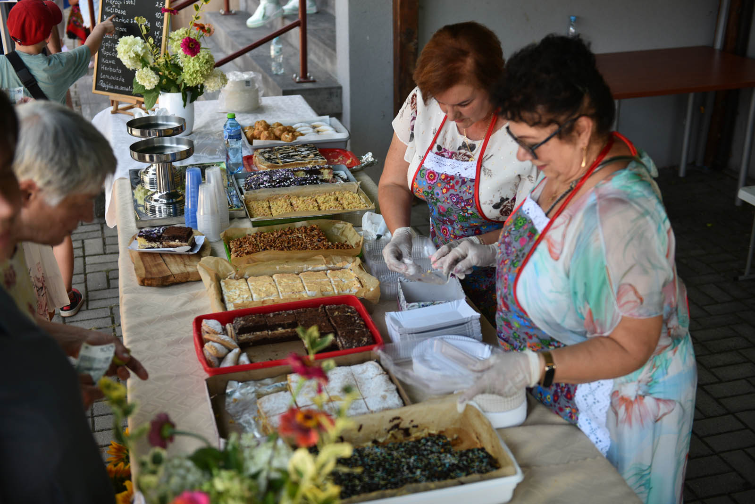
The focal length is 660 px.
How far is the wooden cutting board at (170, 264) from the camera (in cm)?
247.5
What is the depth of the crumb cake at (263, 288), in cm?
230.1
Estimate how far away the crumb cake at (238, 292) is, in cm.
227.9
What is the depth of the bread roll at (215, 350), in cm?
194.9
